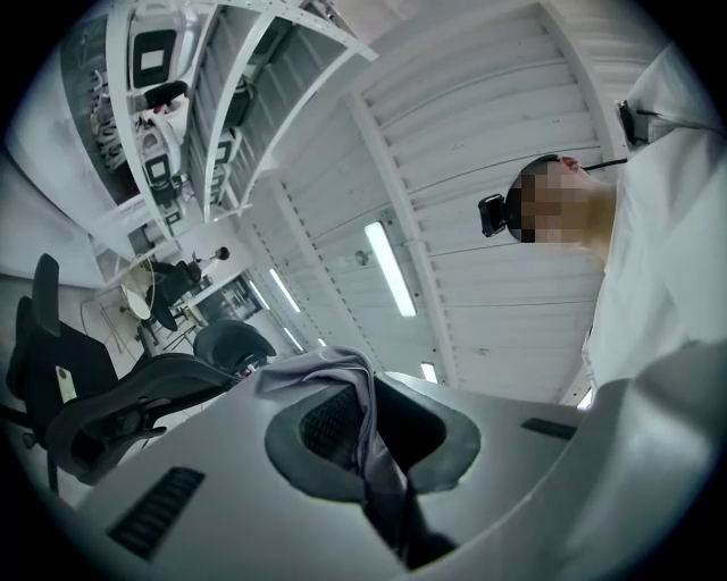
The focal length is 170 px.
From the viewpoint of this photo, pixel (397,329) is 3.06 m away.
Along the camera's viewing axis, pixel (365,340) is 3.99 m out.
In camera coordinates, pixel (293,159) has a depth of 2.13 m.
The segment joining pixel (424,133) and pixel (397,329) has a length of 2.86 m.
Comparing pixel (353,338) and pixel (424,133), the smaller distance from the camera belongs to pixel (424,133).
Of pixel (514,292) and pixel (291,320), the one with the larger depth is pixel (291,320).
